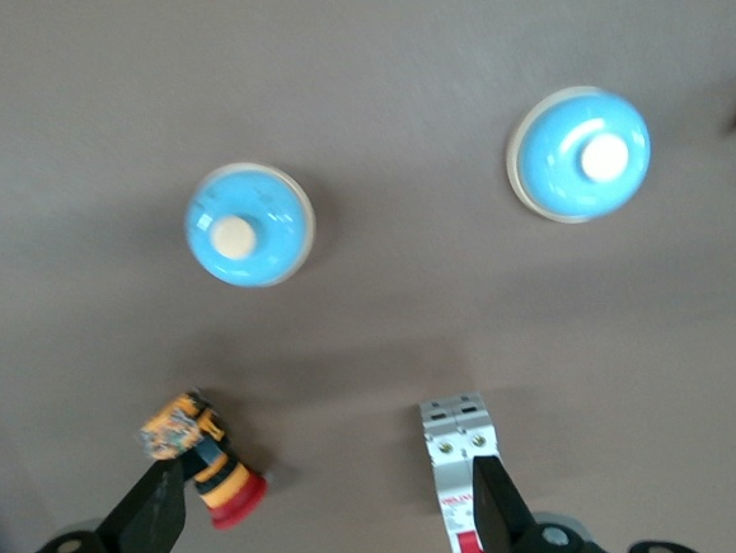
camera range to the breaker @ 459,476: 24.5 centimetres
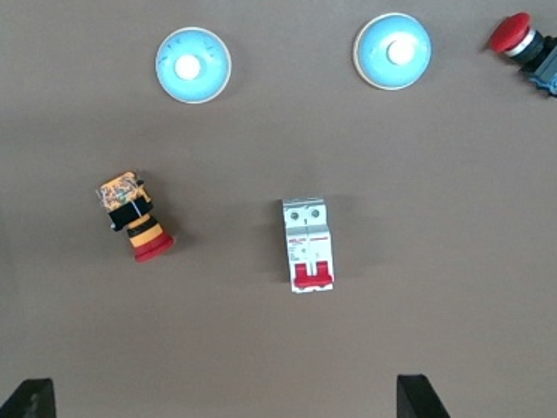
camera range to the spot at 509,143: 51.9 centimetres
